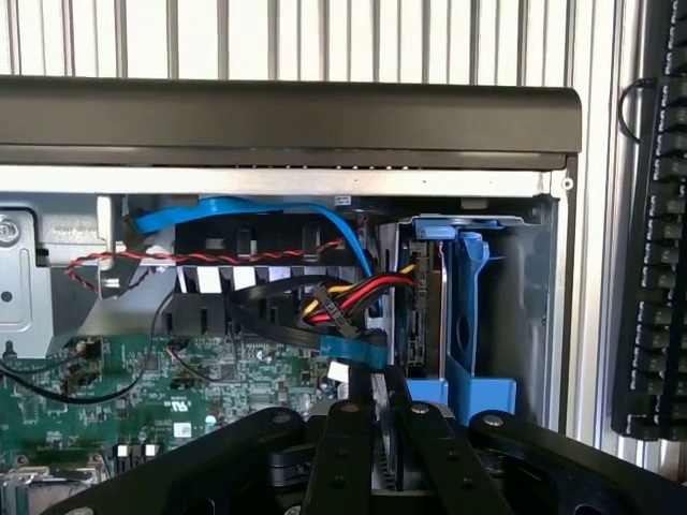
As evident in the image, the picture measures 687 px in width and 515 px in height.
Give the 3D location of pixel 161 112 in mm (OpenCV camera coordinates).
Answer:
(-73, -60, 168)

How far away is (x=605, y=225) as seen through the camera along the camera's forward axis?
1.187 ft

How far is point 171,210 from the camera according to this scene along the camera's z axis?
0.184 metres

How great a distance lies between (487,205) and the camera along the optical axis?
189mm

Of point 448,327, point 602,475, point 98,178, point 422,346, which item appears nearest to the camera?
point 602,475

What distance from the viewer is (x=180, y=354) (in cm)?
32.9

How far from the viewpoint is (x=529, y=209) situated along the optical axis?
0.192 metres

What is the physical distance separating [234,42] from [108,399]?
296 mm

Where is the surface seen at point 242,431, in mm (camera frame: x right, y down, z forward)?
(-23, 38, 95)

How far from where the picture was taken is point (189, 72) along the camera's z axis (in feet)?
1.102

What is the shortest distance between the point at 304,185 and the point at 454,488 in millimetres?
130

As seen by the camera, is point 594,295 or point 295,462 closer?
point 295,462

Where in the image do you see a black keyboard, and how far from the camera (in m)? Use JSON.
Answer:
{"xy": [649, 216], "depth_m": 0.337}

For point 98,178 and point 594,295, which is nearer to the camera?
point 98,178

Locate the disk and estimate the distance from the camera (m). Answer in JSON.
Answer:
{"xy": [420, 311], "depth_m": 0.198}

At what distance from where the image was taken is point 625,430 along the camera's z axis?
35.2 cm

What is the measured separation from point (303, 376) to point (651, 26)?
1.318ft

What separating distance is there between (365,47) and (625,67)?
0.717 feet

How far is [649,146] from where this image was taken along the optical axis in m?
0.339
